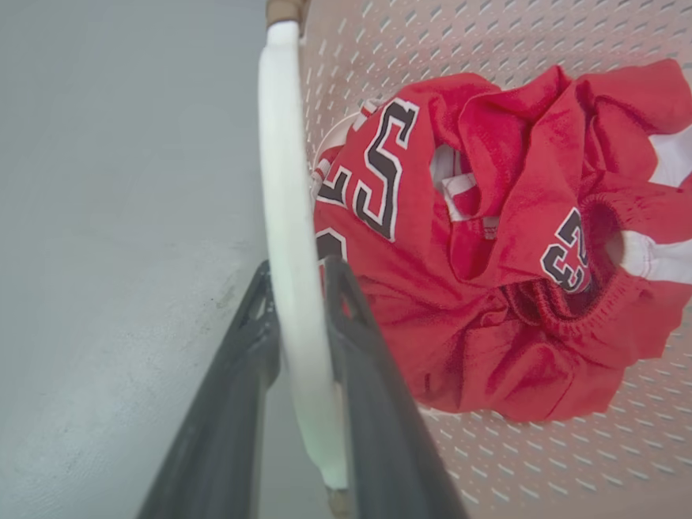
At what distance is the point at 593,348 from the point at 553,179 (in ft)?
0.32

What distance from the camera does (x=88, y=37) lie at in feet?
0.87

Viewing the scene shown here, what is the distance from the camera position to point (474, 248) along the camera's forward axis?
20.8 centimetres

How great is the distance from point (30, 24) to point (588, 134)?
39.8cm

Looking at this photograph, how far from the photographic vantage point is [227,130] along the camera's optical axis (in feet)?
0.89

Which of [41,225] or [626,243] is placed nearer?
[626,243]

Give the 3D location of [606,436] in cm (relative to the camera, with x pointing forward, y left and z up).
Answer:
(21.3, -13.7, -9.3)

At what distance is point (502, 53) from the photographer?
219 millimetres

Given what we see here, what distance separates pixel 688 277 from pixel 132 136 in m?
0.36

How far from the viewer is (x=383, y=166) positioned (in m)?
0.19

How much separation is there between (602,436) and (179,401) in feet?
0.82

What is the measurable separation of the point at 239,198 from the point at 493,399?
0.659ft

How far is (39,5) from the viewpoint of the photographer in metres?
0.26

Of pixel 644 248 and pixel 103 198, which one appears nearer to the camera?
pixel 644 248

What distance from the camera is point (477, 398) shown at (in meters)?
0.21

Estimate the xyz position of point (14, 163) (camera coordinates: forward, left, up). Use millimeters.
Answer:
(253, 239, 69)

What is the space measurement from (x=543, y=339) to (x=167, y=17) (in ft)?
1.10

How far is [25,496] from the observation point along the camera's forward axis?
23.8 centimetres

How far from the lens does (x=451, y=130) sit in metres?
0.20

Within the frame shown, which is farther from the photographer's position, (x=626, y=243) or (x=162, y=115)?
(x=162, y=115)

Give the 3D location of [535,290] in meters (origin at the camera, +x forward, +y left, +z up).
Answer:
(0.217, -0.102, -0.016)
